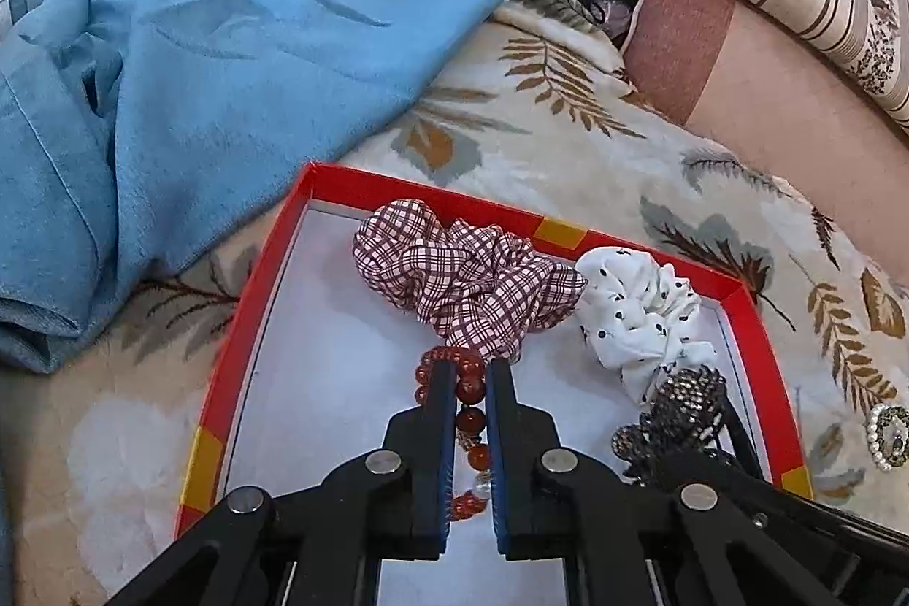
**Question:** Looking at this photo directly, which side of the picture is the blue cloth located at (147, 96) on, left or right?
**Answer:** Left

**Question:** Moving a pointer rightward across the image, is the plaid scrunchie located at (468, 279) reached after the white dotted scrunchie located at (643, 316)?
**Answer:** No

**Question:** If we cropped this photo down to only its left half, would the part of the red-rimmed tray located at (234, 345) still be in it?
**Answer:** Yes

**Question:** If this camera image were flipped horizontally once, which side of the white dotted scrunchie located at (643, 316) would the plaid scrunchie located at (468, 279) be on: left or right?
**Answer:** Right

